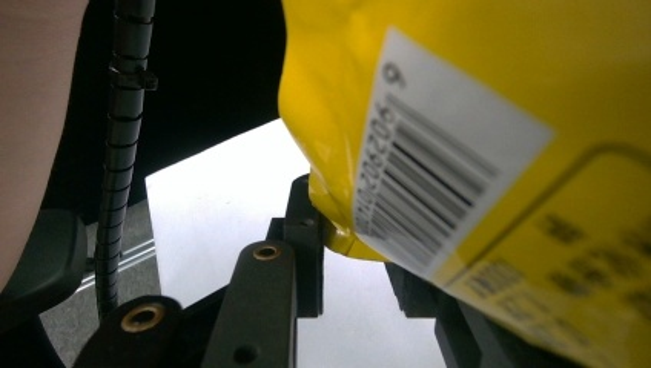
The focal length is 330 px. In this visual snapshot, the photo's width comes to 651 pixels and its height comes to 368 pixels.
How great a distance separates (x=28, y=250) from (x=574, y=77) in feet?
0.95

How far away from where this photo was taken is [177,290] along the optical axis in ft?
0.81

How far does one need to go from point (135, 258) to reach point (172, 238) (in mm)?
1068

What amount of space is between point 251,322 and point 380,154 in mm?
44

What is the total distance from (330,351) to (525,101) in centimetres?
19.5

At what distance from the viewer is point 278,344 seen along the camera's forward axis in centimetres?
6.5

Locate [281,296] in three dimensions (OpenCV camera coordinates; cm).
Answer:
(-1.0, 2.6, 7.6)

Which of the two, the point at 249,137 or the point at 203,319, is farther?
the point at 249,137

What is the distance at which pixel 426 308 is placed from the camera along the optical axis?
0.364 feet

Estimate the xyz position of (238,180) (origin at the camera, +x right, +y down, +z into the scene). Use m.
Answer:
(-0.082, -0.003, 0.317)

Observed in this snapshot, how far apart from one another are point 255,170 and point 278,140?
0.05 metres

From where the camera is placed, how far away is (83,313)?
1070mm

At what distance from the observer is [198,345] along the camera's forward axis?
7.7cm

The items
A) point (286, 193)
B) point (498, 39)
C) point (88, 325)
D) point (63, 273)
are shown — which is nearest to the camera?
point (498, 39)

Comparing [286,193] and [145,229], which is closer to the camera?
[286,193]

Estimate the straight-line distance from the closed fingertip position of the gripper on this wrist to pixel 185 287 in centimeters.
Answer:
18.9

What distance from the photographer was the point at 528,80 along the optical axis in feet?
0.11

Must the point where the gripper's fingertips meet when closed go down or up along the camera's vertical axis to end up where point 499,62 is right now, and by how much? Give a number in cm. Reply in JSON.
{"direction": "up", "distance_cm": 1.9}

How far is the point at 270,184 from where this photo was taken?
0.30 m

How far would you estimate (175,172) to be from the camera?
345 mm

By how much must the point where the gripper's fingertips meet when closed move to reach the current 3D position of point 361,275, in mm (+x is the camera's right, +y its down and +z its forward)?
(16, 55, 113)

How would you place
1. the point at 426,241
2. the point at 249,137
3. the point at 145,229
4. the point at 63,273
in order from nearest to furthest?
the point at 426,241
the point at 63,273
the point at 249,137
the point at 145,229

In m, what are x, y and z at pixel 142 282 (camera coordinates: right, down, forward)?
(-0.606, 0.330, 1.100)

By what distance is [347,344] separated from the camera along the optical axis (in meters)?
0.20

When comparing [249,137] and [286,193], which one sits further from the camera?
[249,137]

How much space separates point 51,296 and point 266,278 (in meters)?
0.20

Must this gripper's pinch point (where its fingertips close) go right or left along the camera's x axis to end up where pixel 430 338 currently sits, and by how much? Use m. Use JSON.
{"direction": "right", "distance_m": 0.052}
